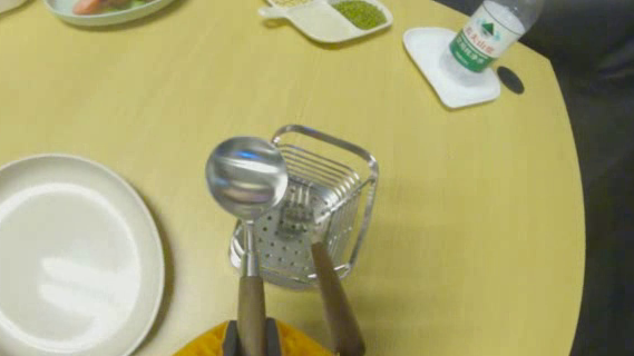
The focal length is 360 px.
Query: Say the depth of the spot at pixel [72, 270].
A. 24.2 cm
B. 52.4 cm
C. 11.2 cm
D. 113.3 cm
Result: A
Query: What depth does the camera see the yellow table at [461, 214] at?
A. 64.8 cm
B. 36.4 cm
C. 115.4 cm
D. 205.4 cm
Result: B
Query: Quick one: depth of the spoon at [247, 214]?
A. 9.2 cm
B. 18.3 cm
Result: B
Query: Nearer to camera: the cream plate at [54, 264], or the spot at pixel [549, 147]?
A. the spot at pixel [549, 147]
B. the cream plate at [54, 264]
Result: B
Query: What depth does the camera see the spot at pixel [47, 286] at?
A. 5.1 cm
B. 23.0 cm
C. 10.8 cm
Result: B
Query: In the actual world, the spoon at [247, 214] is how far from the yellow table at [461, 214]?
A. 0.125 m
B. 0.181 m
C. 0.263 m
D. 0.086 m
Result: C
